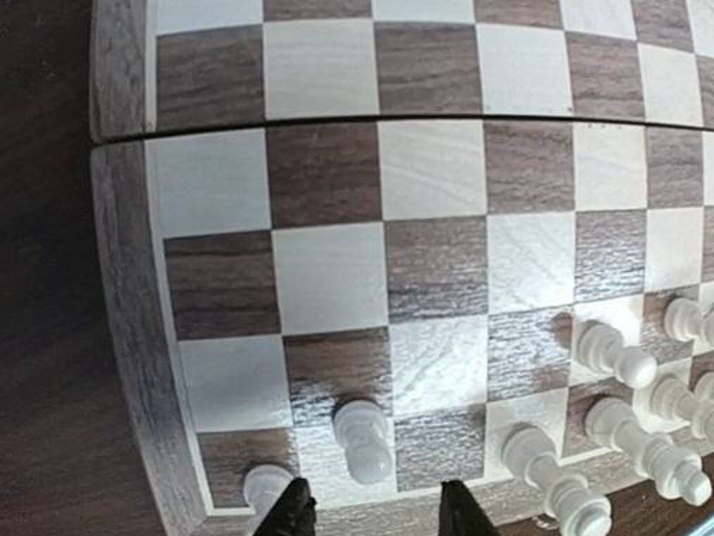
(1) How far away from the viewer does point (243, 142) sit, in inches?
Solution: It's 4.8 in away.
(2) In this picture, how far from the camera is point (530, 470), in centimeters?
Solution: 13.3 cm, roughly.
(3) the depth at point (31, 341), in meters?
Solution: About 0.147 m.
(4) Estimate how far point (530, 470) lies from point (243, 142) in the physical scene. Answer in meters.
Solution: 0.130 m or so.
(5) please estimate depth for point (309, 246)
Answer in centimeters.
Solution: Estimated at 12.8 cm.
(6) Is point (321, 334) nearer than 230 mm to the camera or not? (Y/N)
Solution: Y
